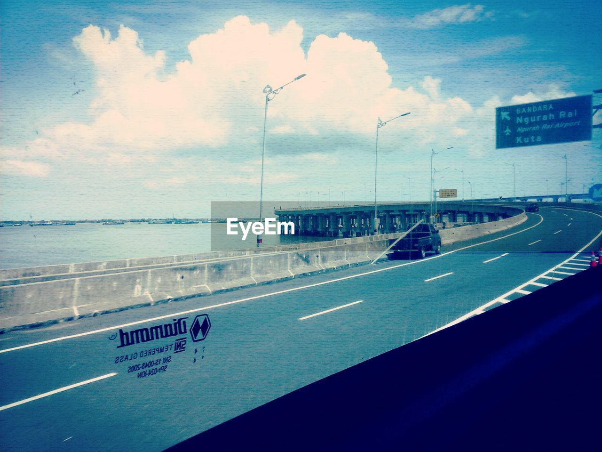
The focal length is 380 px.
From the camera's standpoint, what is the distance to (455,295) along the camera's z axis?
432 inches

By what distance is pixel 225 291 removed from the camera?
42.7 feet

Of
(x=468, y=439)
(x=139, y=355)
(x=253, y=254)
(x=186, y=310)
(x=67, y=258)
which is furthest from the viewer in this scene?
(x=67, y=258)

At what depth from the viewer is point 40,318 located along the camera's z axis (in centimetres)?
837

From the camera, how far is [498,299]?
33.8ft

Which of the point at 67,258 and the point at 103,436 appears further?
the point at 67,258

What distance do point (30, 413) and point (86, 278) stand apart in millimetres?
6129

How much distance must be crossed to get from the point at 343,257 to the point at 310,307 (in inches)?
443

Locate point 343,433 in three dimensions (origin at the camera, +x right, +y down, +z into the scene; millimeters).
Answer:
(140, 691, 1274)

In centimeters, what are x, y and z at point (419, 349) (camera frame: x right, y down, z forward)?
(71, 73, 227)

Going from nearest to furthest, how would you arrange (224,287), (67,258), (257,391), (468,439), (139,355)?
1. (468,439)
2. (139,355)
3. (257,391)
4. (224,287)
5. (67,258)

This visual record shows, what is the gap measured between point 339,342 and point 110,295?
631cm

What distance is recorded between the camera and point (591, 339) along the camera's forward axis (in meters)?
2.67

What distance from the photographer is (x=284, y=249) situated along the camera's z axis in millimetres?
28078

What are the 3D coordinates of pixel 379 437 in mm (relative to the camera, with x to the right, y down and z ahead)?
(255, 688, 1246)

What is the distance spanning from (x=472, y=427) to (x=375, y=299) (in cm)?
990

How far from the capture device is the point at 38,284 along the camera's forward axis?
8.72 metres

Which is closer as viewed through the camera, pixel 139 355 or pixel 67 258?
pixel 139 355

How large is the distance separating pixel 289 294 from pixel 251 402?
8048mm

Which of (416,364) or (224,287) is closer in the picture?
(416,364)

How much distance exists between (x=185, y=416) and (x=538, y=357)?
3.42 meters

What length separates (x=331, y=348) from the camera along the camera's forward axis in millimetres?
6637

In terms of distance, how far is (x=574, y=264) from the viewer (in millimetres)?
16812
